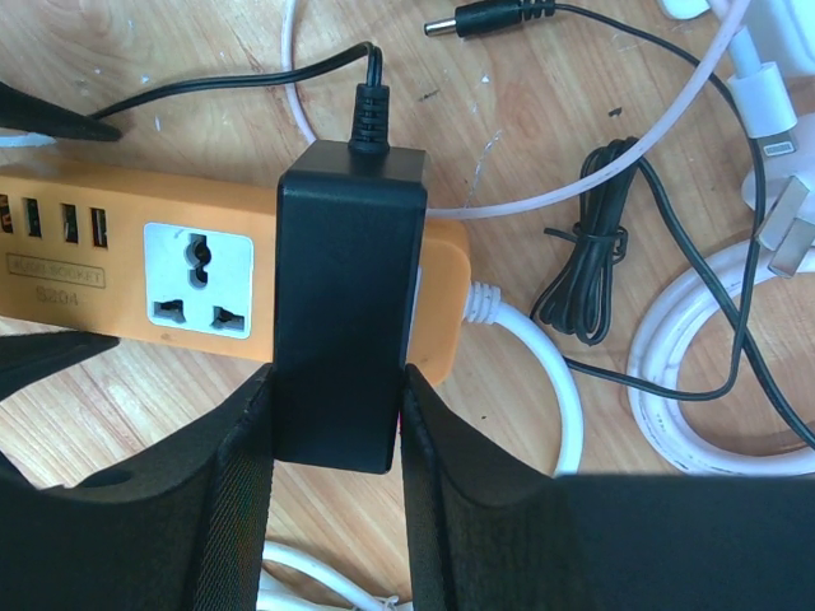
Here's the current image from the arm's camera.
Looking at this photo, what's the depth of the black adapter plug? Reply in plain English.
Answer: Roughly 11.4 cm.
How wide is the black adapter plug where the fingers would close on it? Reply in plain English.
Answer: 2.9 cm
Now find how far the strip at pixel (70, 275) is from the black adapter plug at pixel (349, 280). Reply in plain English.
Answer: Roughly 10.6 cm in a straight line.
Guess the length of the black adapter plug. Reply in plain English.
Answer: I make the black adapter plug about 7.4 cm.
